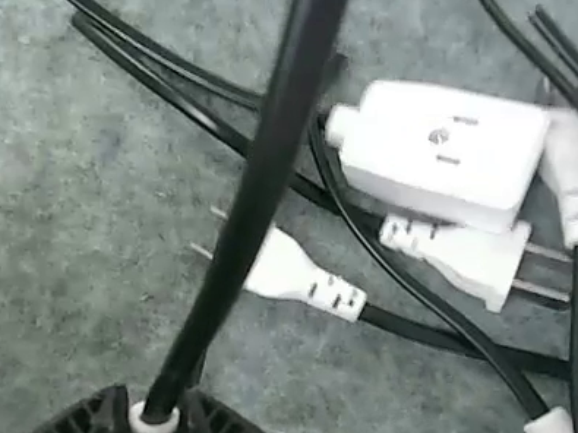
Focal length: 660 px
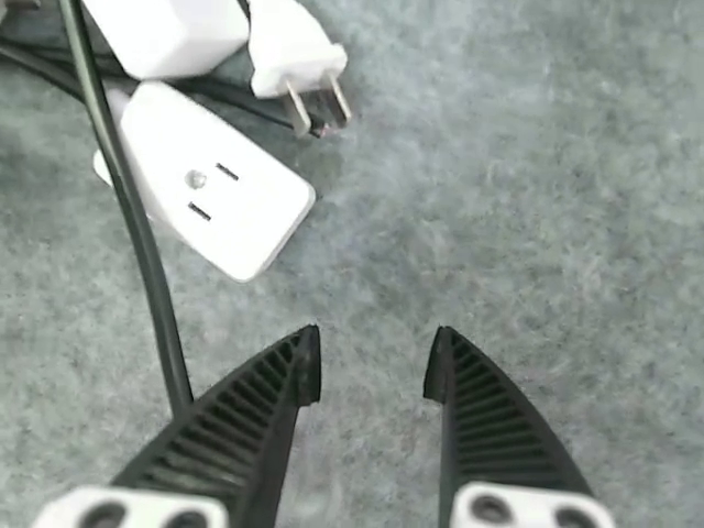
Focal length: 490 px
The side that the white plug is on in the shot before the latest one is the right.
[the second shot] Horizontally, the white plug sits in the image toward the left.
